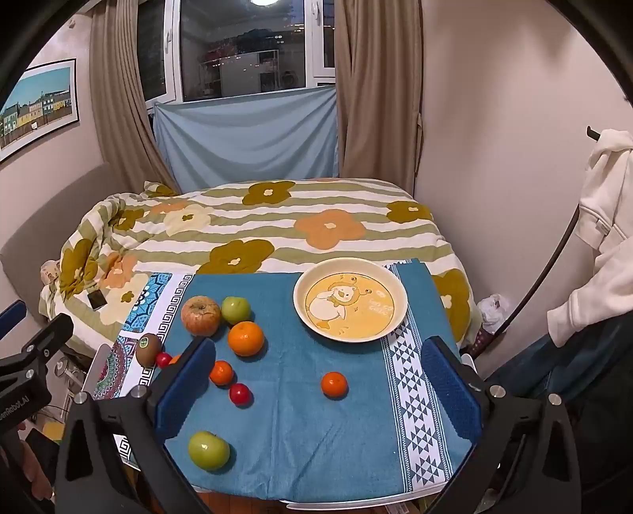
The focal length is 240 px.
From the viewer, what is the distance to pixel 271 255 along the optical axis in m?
0.856

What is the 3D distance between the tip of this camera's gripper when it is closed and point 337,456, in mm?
234

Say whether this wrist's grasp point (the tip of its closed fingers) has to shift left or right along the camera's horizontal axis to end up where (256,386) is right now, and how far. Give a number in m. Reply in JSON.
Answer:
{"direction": "left", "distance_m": 0.091}

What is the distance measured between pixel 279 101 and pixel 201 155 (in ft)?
2.149

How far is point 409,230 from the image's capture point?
93.1 centimetres

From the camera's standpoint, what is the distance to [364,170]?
1.461m

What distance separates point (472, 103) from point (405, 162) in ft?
2.294

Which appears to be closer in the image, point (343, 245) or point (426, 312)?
point (426, 312)

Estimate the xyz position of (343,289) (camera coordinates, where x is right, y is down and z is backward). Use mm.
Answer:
(52, 36, -468)

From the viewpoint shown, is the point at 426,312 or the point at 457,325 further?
the point at 457,325

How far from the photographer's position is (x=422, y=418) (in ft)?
0.900

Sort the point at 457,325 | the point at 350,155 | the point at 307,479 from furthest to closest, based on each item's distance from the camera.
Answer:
1. the point at 350,155
2. the point at 457,325
3. the point at 307,479

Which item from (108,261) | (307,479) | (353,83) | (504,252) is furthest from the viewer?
(353,83)

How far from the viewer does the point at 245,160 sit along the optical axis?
150.2 cm

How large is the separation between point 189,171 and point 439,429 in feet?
6.243

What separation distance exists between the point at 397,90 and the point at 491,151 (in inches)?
30.18

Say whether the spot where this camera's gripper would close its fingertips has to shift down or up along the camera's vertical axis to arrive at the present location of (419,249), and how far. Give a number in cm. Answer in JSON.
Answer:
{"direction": "up", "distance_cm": 11.7}

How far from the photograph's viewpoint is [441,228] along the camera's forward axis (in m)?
1.185

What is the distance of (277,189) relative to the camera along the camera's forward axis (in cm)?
125.0

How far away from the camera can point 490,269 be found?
0.809 metres

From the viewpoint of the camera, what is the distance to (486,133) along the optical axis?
0.680m

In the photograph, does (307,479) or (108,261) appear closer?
(307,479)

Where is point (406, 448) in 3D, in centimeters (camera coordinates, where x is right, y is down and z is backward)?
(11.9, 23.6, -24.4)

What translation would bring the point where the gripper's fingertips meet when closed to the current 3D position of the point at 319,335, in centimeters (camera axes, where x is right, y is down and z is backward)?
(0.3, 7.1, -26.5)

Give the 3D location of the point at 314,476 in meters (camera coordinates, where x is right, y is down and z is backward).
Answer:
(-0.003, 0.257, -0.223)

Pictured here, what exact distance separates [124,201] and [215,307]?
4.596 feet

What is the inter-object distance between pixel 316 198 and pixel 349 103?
0.664 m
